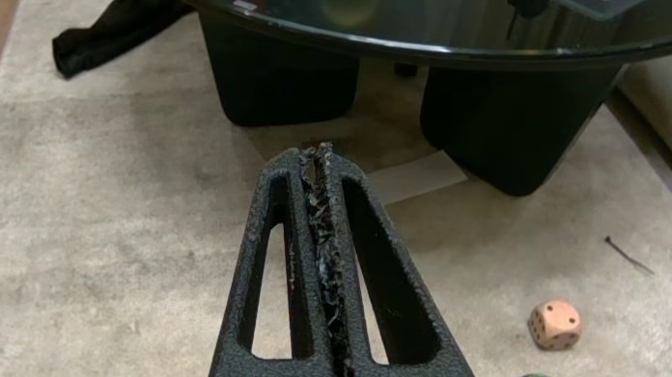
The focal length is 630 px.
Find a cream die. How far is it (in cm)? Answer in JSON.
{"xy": [553, 325], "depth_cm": 79.4}
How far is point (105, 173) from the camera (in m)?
1.065
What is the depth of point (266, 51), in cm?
103.7
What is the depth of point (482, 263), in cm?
92.1
